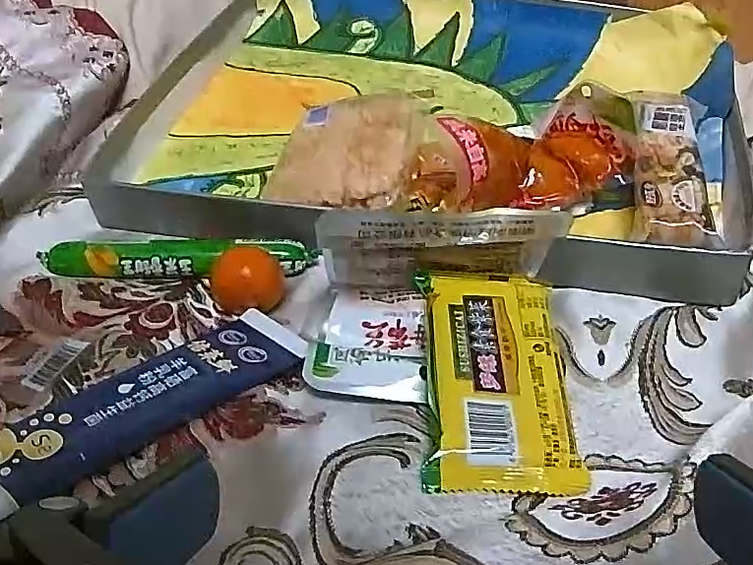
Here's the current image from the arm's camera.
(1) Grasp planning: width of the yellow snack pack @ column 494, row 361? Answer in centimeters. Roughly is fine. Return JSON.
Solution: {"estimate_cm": 5}
